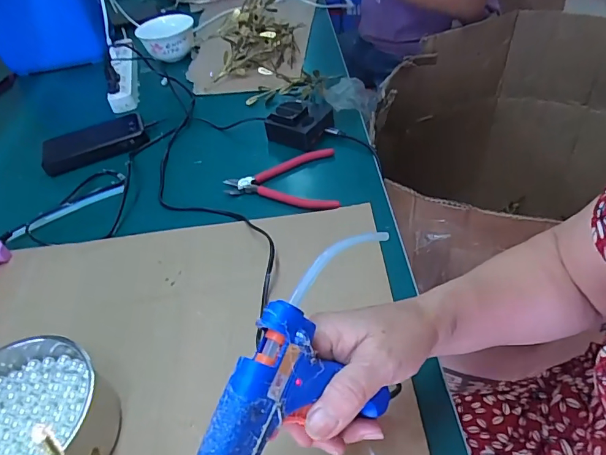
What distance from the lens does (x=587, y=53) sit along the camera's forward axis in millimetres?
1003

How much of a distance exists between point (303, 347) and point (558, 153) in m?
1.077

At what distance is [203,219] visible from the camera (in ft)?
1.775

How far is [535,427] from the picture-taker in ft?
1.372

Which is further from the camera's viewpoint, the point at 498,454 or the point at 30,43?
the point at 30,43

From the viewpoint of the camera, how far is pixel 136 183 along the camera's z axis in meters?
0.619

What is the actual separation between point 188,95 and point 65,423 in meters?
0.621

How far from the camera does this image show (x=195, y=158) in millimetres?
644

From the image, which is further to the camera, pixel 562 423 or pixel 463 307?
pixel 562 423

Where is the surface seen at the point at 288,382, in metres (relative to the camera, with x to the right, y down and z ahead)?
(-0.008, 0.081, 0.221)

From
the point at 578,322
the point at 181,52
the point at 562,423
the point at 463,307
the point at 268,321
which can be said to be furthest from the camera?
the point at 181,52

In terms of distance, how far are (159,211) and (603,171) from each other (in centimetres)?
106.3

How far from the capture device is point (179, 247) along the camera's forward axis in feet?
1.646

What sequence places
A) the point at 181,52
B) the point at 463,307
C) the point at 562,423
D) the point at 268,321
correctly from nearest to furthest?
1. the point at 268,321
2. the point at 463,307
3. the point at 562,423
4. the point at 181,52

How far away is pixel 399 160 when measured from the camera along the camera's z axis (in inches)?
42.36

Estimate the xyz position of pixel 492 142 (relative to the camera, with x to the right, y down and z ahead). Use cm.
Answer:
(49.0, -21.9, 109.3)

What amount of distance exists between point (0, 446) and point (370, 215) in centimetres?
40.3

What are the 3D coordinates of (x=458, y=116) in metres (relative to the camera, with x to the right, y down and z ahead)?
(0.376, -0.270, 1.028)

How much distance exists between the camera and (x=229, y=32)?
32.95 inches

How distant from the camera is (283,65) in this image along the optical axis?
844 mm

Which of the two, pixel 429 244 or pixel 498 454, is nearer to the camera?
pixel 498 454

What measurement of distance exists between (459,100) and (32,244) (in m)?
0.910

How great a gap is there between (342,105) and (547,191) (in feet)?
2.454
